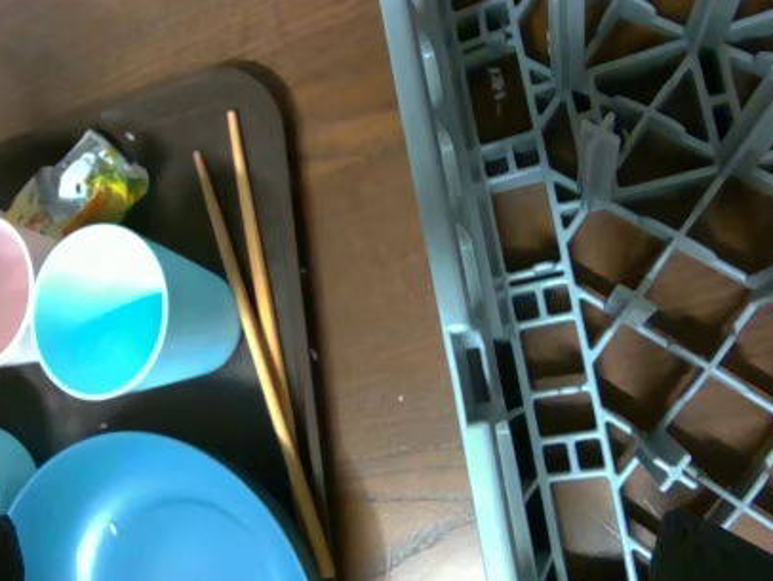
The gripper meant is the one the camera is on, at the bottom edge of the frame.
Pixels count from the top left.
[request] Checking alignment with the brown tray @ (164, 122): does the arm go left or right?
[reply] left
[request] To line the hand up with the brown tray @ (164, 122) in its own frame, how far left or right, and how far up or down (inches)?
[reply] 4.1 to the left and 1.4 up
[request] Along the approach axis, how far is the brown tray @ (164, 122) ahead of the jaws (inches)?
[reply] 12.2
